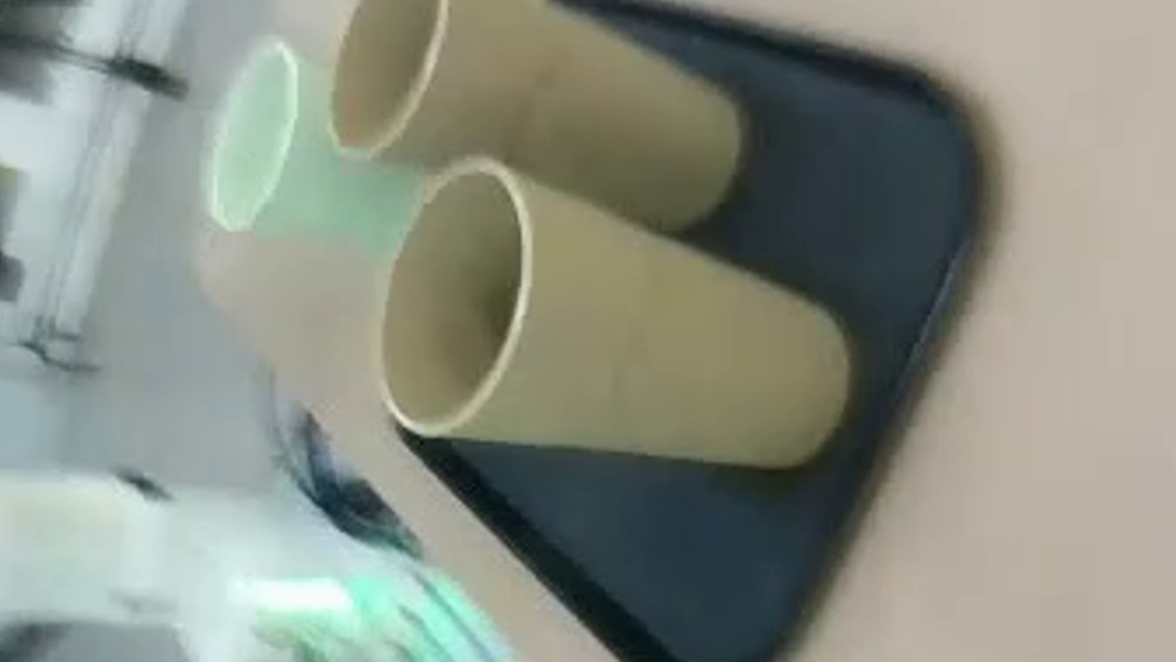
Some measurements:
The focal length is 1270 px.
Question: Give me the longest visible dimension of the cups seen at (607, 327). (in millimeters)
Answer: 170 mm

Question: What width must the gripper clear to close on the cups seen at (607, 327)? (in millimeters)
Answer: 73 mm

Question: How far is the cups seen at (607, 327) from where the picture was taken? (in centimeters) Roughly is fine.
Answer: 37 cm

